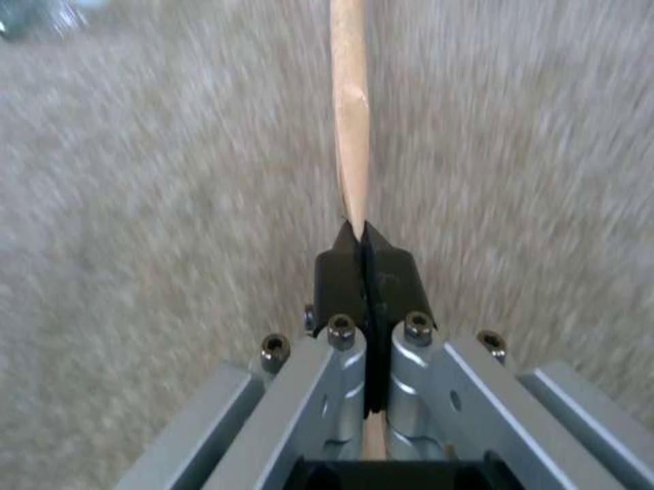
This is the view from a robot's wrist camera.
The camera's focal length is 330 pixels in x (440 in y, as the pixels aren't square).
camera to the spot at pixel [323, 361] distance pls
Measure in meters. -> It's 0.078 m away.
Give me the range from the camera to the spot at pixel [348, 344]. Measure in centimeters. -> Around 9.0 cm.
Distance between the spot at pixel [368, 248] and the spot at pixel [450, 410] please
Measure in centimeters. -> approx 5.7 cm
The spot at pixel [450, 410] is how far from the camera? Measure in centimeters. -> I'd say 8.0 cm.
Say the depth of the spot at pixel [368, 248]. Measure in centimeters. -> Around 12.6 cm.
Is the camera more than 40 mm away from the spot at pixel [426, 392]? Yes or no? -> Yes
